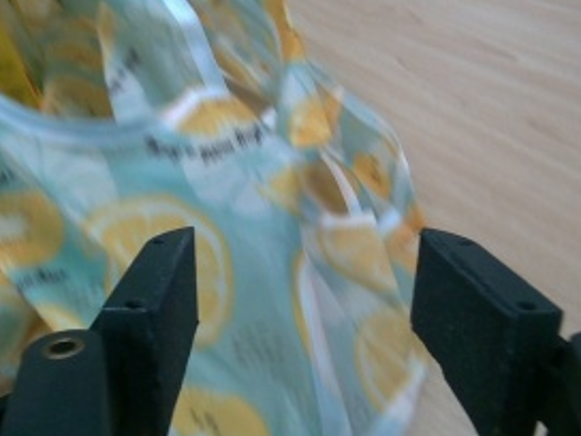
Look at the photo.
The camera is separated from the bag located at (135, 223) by 143 millimetres.
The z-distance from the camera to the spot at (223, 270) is 139 millimetres.
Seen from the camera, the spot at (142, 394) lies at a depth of 71 millimetres.
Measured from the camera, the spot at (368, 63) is 311 millimetres away.
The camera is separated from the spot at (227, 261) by 141 millimetres.
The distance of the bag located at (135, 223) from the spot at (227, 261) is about 32 millimetres.
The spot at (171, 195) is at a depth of 142 millimetres.
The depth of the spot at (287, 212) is 149 millimetres.
